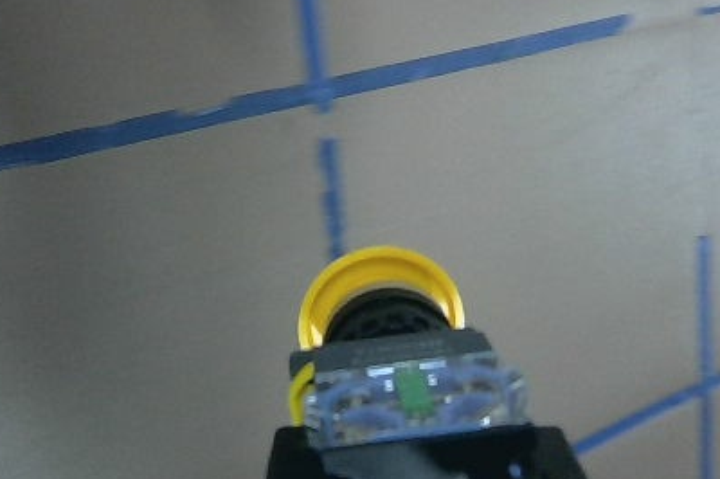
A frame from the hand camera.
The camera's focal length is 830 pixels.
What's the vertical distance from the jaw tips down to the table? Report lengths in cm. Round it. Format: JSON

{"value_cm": 22}

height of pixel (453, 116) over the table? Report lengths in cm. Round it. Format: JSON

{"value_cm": 0}

